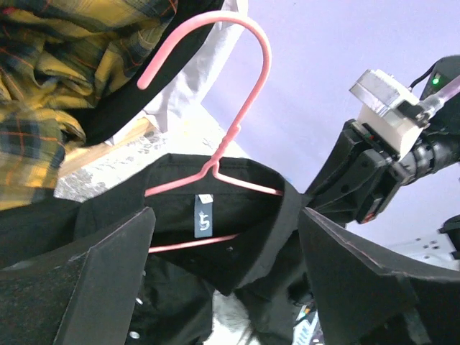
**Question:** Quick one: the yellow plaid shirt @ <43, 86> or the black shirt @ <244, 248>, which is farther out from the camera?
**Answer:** the yellow plaid shirt

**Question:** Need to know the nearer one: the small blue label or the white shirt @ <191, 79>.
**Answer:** the small blue label

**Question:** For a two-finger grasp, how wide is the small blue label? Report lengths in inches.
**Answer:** about 0.6 inches

